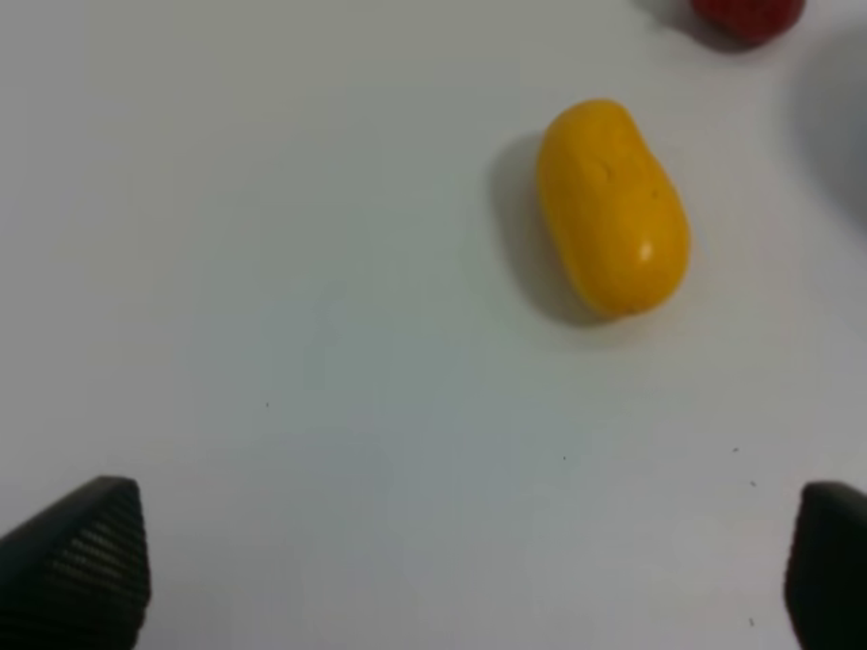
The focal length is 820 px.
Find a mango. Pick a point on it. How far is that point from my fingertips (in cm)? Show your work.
Where the fingertips would meet: at (463, 530), depth ≈ 12.4 cm
Mango: at (618, 226), depth ≈ 35.7 cm
Ahead = object depth - fingertip depth = 35.7 - 12.4 = 23.3 cm
Right of the fingertips ≈ 7.4 cm
Down from the fingertips ≈ -7.5 cm
Straight-line distance = √(ahead² + right² + down²) = √(23.3² + 7.4² + (-7.5)²) = 25.6 cm
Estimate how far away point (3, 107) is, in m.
0.447
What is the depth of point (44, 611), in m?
0.095
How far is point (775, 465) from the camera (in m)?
0.363
